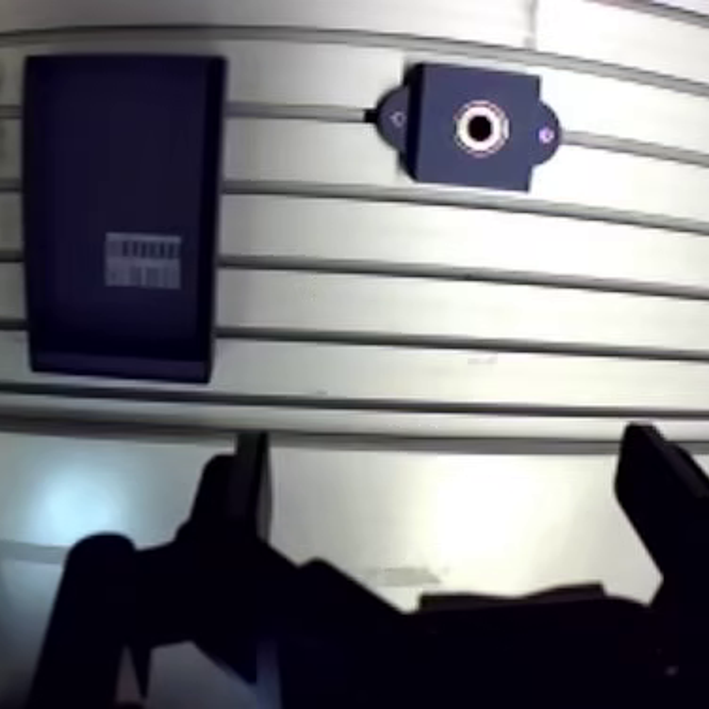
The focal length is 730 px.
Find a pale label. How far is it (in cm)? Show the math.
Location: (146, 257)
Edges: (143, 234), (143, 287)
Size in the image = 287 - 234 = 53 px
Actual size ≈ 3.5 cm
Distance = focal length * actual size / size in the image = 730 * 3.5 / 53 = 48.2 cm
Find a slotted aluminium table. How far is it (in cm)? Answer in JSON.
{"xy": [468, 321], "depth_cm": 49.2}
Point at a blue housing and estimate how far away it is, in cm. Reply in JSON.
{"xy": [472, 127], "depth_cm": 42.7}
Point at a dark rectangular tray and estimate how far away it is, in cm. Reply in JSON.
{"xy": [119, 149], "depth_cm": 43.3}
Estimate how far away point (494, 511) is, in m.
0.543
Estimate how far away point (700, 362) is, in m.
0.510
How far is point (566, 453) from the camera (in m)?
0.525
